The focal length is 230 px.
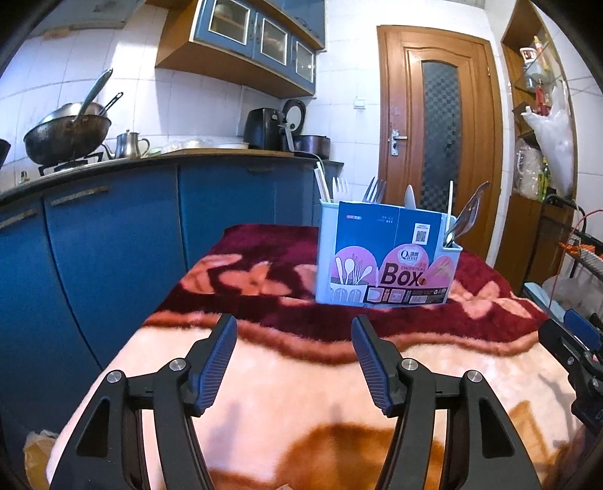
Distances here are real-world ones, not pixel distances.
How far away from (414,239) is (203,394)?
0.795 feet

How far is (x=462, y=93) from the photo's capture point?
92.1cm

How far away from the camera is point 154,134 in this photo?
2.751ft

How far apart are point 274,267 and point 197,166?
0.45 meters

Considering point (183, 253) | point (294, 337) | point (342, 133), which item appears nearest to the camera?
point (294, 337)

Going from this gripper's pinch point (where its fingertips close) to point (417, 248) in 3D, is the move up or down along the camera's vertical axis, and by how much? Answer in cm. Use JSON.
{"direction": "up", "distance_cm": 4.5}

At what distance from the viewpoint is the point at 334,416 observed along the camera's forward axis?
134 mm

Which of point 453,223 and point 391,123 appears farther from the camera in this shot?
point 391,123

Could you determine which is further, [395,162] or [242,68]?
[395,162]

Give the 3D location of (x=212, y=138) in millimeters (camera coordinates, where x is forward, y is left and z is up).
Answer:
(1156, 482, 686)

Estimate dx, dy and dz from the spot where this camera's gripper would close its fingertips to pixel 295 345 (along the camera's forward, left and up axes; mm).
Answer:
(69, 0, -44)

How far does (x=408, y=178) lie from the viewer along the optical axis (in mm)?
1328

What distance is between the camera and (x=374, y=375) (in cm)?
7.8

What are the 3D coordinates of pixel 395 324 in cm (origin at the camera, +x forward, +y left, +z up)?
(23.0, -10.8, -7.2)

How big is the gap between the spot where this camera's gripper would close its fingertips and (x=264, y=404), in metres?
0.07

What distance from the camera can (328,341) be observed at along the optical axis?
20.4 centimetres

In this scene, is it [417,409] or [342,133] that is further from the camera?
[342,133]

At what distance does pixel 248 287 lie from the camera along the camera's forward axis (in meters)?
0.32

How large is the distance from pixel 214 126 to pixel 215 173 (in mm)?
715

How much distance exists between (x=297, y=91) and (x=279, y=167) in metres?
0.88

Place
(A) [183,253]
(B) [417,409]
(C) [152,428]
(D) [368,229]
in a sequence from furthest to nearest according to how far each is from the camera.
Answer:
(A) [183,253], (D) [368,229], (C) [152,428], (B) [417,409]

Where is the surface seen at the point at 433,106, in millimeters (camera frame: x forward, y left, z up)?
(1066, -887, 979)

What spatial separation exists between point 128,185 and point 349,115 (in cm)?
147.7

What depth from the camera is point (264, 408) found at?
0.14 m

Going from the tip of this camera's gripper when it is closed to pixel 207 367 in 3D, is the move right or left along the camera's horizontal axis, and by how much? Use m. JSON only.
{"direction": "left", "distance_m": 0.033}

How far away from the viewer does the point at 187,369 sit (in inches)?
2.79

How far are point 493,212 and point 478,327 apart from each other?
1440 mm
